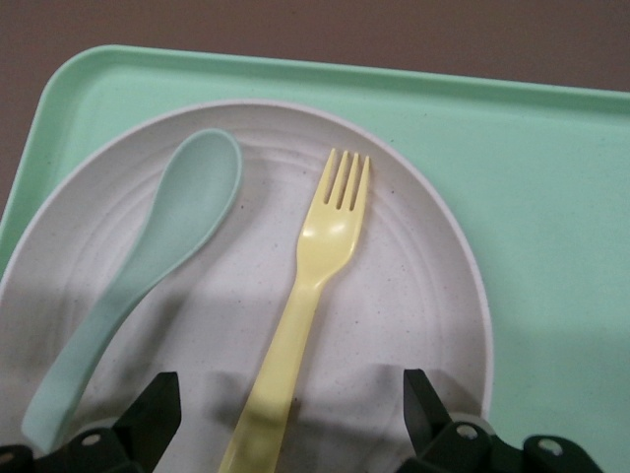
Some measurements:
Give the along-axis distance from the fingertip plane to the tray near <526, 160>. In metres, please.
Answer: 0.020 metres
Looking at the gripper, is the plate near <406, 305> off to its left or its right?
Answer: right
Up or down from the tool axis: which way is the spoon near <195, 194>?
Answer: up
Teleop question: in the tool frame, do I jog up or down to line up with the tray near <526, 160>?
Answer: up
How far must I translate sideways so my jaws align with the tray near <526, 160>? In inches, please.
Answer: 4.2 inches right
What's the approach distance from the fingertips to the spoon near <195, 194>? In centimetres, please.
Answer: 0.8 centimetres
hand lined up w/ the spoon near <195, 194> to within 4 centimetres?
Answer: no
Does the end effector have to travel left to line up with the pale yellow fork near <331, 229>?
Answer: no
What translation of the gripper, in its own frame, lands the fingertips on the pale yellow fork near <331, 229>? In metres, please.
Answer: 0.017 metres right, 0.063 metres up, 0.005 metres forward
